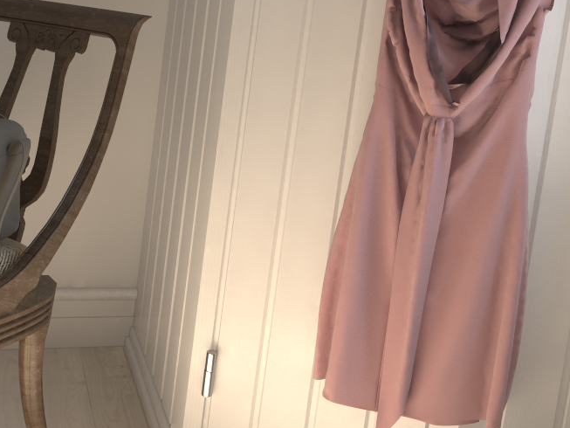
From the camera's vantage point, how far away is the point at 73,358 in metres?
2.03

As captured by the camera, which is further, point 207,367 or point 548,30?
point 207,367

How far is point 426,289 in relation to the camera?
4.18 feet

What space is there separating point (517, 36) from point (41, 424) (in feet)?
3.57

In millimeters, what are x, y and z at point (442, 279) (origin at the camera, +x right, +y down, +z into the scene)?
(256, 105, 1278)

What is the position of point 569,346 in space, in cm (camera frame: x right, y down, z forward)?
(49, 23, 139)

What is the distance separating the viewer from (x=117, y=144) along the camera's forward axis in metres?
1.99

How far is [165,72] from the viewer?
192 cm

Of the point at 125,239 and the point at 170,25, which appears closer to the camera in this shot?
the point at 170,25

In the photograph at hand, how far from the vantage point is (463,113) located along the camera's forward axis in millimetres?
1207

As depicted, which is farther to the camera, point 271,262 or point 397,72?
point 271,262

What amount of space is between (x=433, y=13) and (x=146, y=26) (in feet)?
3.09

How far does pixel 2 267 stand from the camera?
127 centimetres

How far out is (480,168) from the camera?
4.02 feet

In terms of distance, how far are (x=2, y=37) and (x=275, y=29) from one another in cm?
82

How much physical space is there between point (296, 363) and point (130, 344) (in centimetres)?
77

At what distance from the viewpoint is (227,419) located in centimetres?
153

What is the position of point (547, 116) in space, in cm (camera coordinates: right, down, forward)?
(43, -16, 124)

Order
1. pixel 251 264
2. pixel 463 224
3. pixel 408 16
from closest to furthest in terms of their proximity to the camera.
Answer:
pixel 408 16
pixel 463 224
pixel 251 264

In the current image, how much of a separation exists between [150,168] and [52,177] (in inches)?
9.7

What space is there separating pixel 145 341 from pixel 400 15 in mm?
1126

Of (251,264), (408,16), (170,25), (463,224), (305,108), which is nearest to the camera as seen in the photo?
(408,16)

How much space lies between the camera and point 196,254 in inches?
60.8
